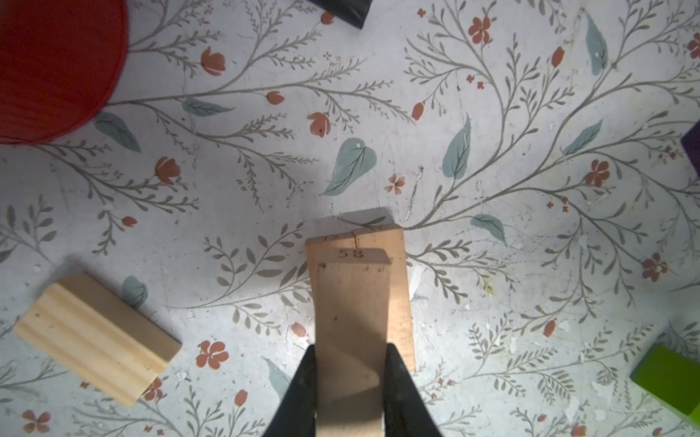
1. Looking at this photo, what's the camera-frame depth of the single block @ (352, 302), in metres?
Approximately 0.080 m
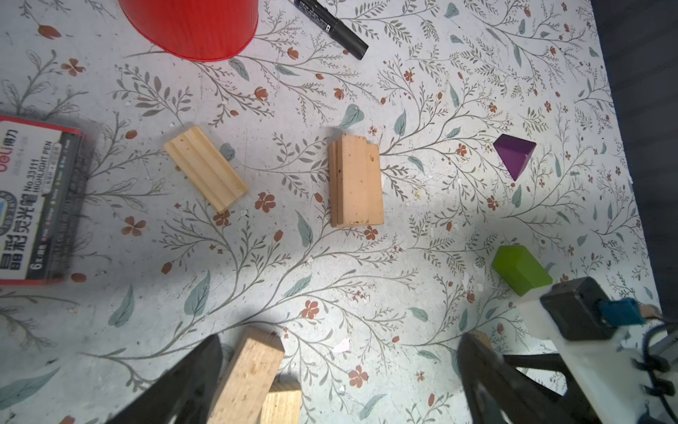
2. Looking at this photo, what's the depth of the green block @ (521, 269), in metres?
Approximately 0.268 m
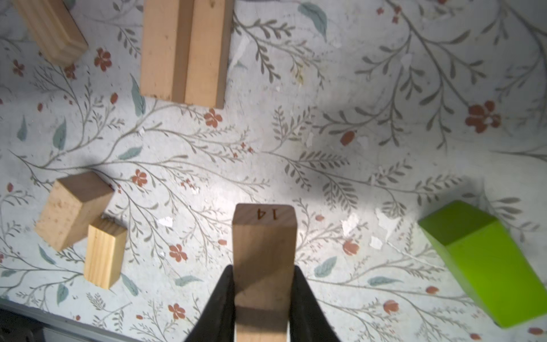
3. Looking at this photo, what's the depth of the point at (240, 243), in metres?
Approximately 0.072 m
